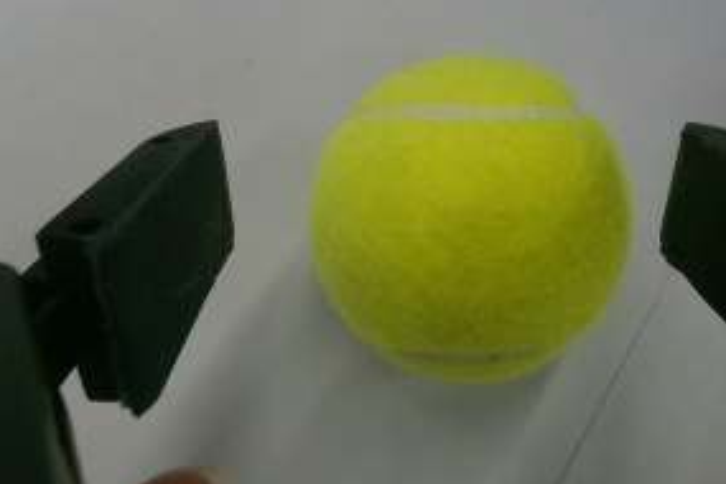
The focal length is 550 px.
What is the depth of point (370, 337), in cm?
10.6
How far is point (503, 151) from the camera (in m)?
0.090
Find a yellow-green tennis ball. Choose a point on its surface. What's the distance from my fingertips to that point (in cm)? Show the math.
Where the fingertips would meet: at (436, 177), depth ≈ 10.8 cm
Yellow-green tennis ball: at (469, 199), depth ≈ 8.8 cm
Ahead = object depth − fingertip depth = 8.8 − 10.8 = -2.0 cm
Right of the fingertips ≈ 0.4 cm
Down from the fingertips ≈ 0.4 cm
Straight-line distance = √(ahead² + right² + down²) = √((-2.0)² + 0.4² + 0.4²) = 2.1 cm
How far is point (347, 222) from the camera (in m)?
0.097
